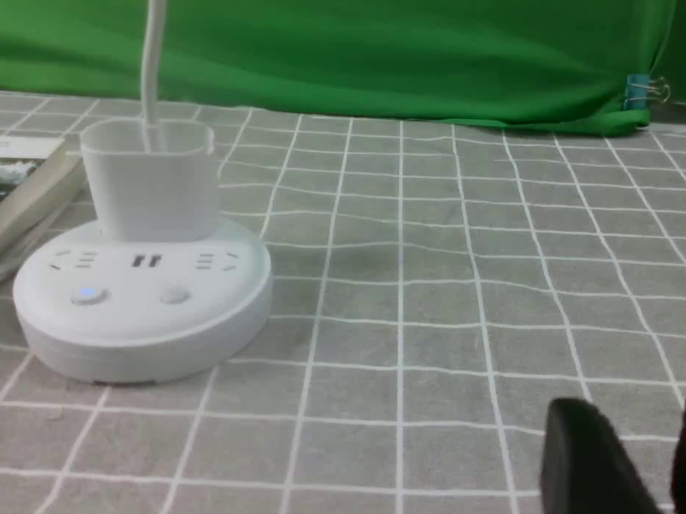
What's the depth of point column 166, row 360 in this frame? Depth: 33.5 cm.
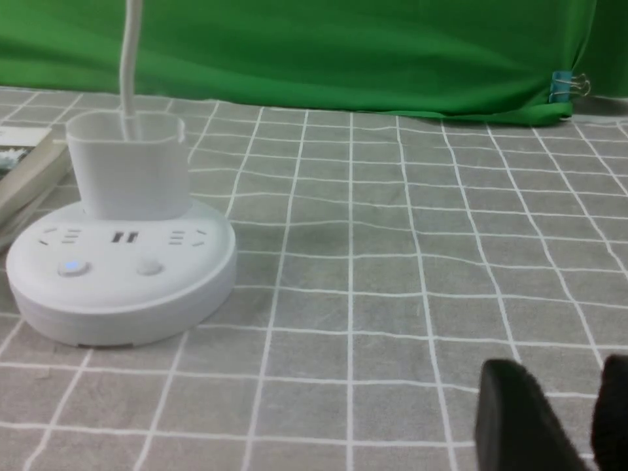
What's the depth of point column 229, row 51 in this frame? Depth: 67.1 cm.
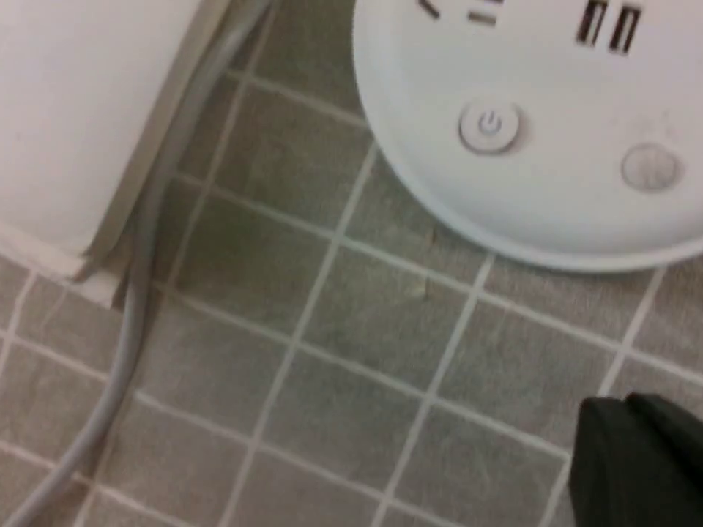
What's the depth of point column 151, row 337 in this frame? Depth: 23.1 cm.
